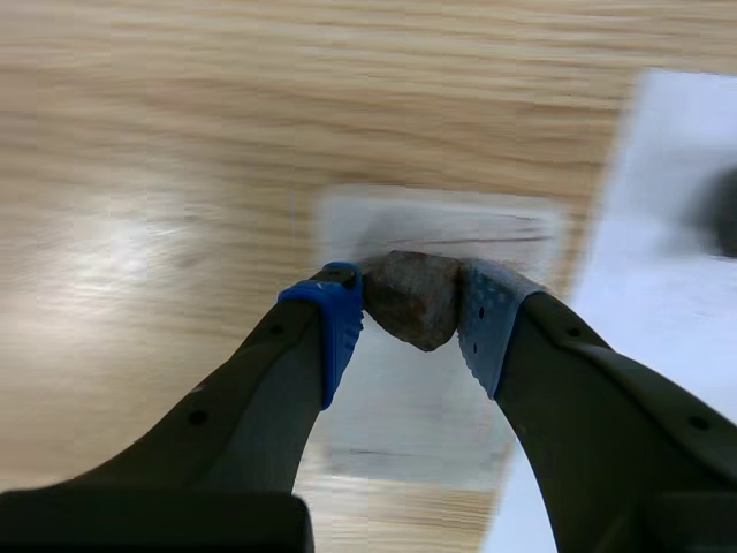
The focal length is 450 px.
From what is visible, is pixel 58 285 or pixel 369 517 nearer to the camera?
pixel 58 285

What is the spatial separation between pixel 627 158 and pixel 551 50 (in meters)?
0.032

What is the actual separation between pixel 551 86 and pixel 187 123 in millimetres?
90

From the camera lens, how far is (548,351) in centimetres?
9.7

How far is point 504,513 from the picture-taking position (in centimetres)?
17.4

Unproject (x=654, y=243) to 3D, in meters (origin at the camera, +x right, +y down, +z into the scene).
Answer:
(0.074, -0.011, 0.117)

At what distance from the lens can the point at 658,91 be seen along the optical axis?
10.1cm

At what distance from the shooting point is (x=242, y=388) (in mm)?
83

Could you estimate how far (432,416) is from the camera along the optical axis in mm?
138

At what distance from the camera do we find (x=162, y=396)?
0.538 ft

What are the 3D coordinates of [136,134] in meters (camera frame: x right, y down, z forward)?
(-0.062, -0.040, 0.119)

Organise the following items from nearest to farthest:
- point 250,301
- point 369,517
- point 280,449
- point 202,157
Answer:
point 280,449
point 202,157
point 250,301
point 369,517

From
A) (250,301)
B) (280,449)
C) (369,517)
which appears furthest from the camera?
(369,517)

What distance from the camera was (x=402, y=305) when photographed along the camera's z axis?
128mm

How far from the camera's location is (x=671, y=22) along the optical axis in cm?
9.5

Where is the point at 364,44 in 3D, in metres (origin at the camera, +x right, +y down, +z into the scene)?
(-0.002, -0.055, 0.103)

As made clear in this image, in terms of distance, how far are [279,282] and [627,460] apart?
98 millimetres

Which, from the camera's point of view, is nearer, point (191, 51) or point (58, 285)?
point (191, 51)

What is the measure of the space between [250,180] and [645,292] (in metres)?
0.112

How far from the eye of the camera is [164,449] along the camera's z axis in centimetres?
7.0

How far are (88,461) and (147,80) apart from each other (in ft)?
0.521

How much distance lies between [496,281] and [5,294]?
158 mm

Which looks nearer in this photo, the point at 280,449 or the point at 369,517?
the point at 280,449
